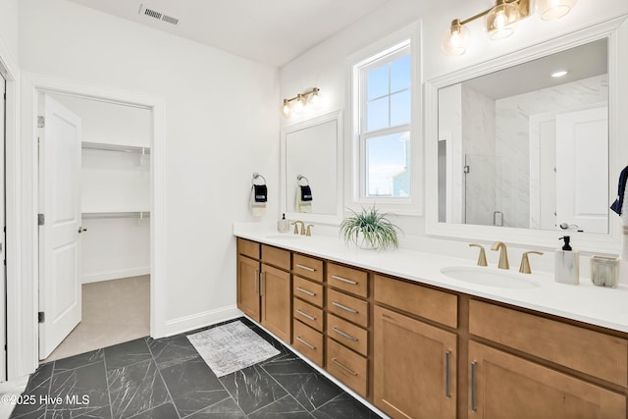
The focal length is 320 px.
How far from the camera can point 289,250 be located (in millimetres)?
2350

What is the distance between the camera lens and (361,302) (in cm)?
178

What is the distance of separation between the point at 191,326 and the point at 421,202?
2.29 m

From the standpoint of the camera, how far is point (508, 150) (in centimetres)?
172

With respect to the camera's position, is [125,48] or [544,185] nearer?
[544,185]

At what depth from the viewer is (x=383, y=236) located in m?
2.14

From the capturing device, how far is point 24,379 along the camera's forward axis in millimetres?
2098

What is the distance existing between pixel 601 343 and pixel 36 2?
358 centimetres

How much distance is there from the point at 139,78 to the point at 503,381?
3.11m

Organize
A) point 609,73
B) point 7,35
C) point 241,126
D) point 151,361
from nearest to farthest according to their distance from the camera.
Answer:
point 609,73 < point 7,35 < point 151,361 < point 241,126

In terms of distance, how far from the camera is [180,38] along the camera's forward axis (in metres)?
2.80

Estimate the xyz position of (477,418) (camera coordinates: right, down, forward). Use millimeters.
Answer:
(664, 849, 1289)

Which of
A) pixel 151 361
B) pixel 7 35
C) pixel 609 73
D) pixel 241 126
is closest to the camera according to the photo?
pixel 609 73

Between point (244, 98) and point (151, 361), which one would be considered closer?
point (151, 361)

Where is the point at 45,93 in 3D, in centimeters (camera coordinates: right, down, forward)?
(-195, -84, 231)

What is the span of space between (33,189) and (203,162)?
122 centimetres

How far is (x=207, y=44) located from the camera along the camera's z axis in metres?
2.95

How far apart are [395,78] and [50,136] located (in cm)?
263

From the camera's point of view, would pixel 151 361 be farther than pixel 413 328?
Yes

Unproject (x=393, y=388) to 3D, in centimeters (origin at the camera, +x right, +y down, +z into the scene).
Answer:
(41, 91, 162)

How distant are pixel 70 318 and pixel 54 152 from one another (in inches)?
55.5

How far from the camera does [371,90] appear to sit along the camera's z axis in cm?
255

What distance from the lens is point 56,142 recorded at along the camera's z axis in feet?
8.18
